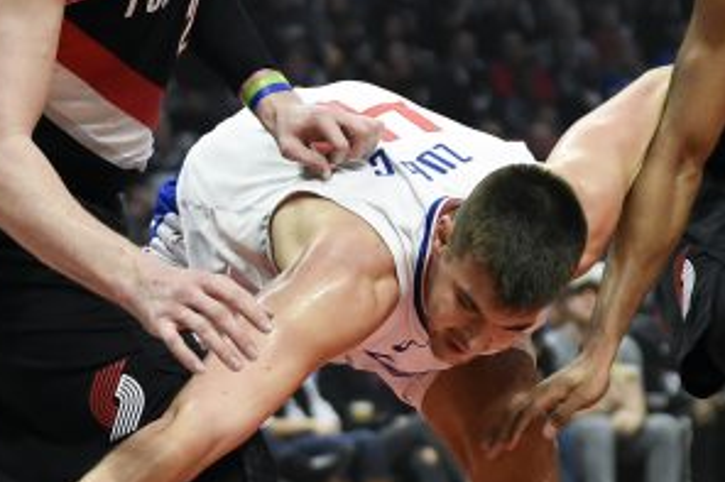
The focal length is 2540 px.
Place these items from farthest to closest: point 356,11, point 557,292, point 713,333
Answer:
point 356,11
point 713,333
point 557,292

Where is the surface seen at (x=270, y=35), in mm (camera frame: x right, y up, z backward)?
(-629, 1406, -17440)

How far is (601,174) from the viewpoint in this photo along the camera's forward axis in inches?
188

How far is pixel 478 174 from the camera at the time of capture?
4.32 meters

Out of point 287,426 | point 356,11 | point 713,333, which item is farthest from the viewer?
point 356,11

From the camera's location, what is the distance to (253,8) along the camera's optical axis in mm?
17864

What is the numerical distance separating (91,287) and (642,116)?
5.17 ft

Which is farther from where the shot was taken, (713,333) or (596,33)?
(596,33)

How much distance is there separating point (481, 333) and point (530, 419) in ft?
1.05

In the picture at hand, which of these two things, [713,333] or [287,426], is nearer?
[713,333]

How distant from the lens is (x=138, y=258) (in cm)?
362

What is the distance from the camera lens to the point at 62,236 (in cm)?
366

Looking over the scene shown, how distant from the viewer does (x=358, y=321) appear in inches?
154

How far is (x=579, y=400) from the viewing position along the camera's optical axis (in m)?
4.29

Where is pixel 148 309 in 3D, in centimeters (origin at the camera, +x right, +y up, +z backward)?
(-30, -10, -356)

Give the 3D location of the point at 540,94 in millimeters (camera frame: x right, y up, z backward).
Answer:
(1298, 1074, -18747)

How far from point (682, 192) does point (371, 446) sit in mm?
7044

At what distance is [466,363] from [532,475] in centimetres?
23

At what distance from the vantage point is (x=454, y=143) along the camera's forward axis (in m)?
4.43

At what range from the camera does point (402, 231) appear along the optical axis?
13.3 ft

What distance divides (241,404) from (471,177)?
0.74 m

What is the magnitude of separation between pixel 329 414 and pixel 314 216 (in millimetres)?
7545

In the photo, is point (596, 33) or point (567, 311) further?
point (596, 33)
